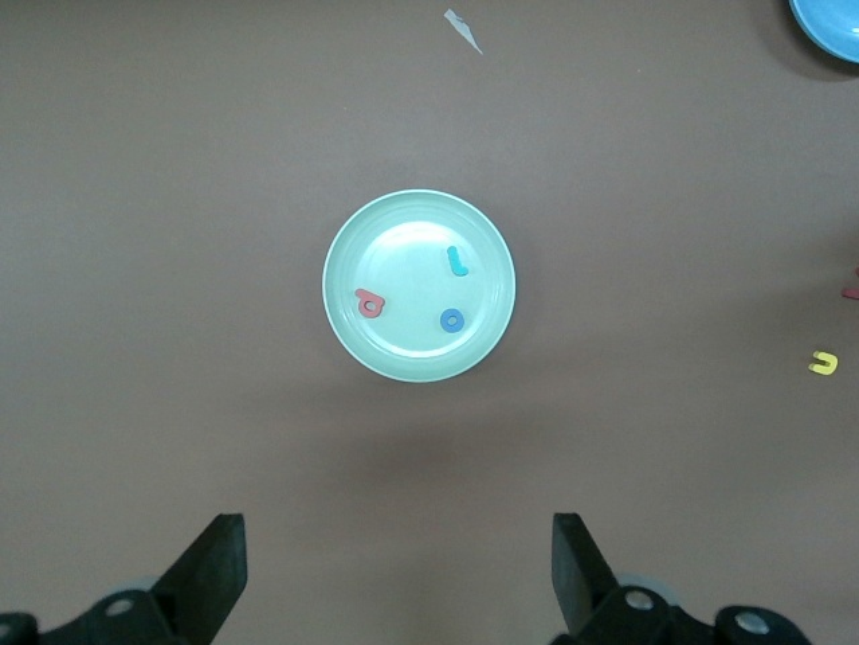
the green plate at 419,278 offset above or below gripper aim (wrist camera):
8.0 centimetres up
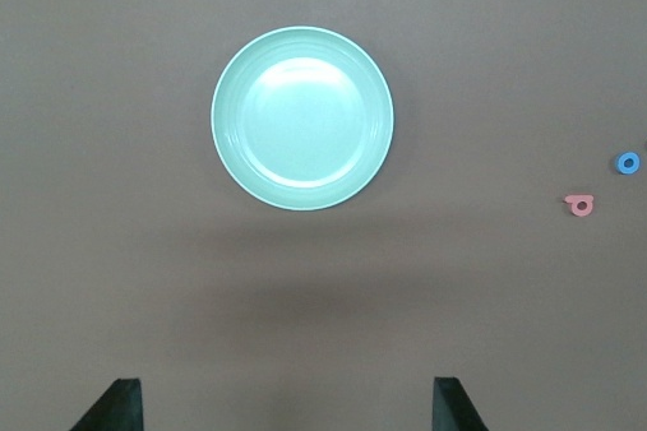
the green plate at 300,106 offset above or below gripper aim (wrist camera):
13.4 centimetres up
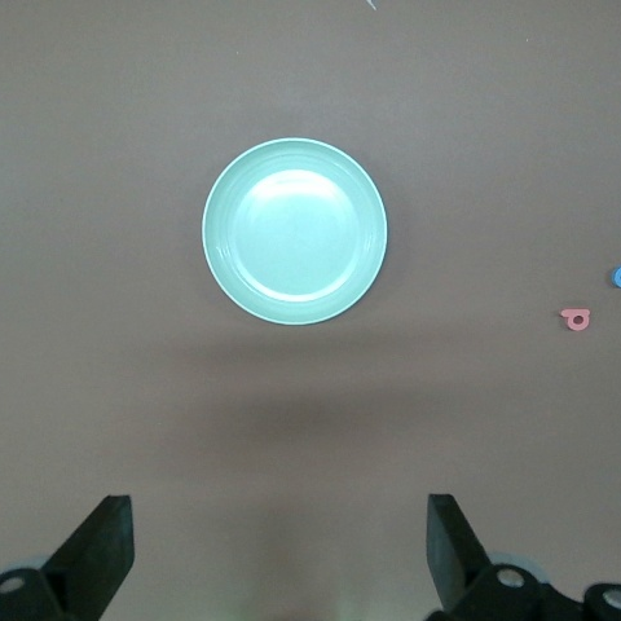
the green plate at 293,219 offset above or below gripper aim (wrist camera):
13.4 centimetres up
